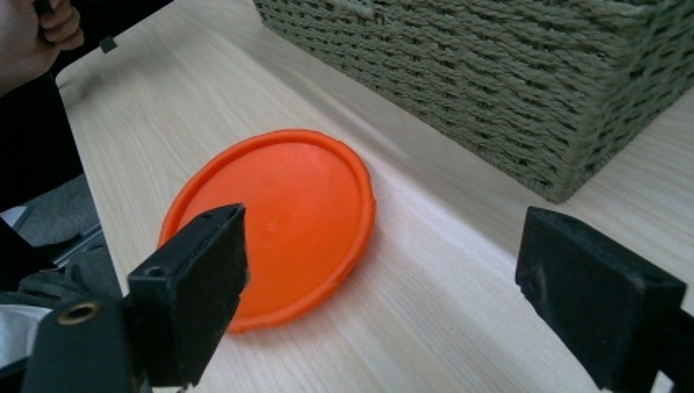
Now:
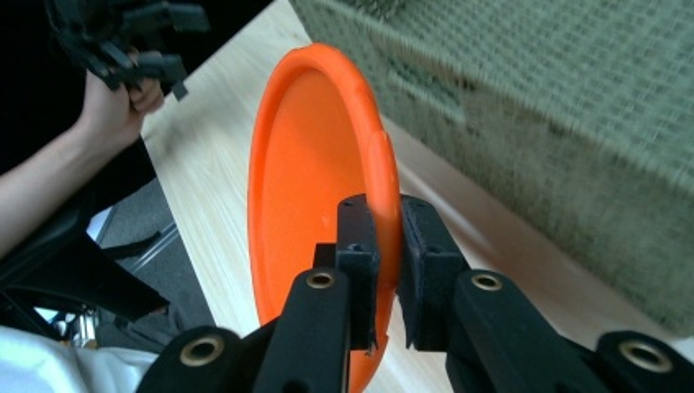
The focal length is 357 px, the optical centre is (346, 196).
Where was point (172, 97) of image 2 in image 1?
[99, 50]
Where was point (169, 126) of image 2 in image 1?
[90, 74]
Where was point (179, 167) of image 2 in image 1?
[93, 107]
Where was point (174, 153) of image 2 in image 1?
[90, 96]
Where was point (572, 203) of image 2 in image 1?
[463, 67]
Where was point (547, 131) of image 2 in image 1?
out of view
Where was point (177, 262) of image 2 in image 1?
[97, 268]
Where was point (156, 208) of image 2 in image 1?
[80, 210]
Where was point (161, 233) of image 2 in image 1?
[82, 235]
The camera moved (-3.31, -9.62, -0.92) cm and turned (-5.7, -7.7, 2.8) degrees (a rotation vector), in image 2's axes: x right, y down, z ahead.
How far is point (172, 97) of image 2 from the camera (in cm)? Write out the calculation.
Match in image 1: (99, 50)
Lens distortion: small
With the camera's turn undone = (99, 50) rotated by (5.7, 7.7, -2.8) degrees = (148, 32)
Shift in y = 32 - 97 = -65 px
Pixels from centre = 32 - 196 = -164 px
Depth = (focal length · move down - pixels from centre · move ahead) / shift = (357 · (-9.62) - (-164) · (-0.92)) / (-65) = (-3434.34 - 150.88) / (-65) = -3585.22 / (-65) = 55.2 cm
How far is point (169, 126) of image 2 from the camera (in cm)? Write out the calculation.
Match in image 1: (90, 74)
Lens distortion: small
With the camera's turn undone = (90, 74) rotated by (5.7, 7.7, -2.8) degrees = (143, 56)
Shift in y = 56 - 126 = -70 px
Pixels from centre = 56 - 196 = -140 px
Depth = (focal length · move down - pixels from centre · move ahead) / shift = (357 · (-9.62) - (-140) · (-0.92)) / (-70) = (-3434.34 - 128.8) / (-70) = -3563.14 / (-70) = 50.9 cm
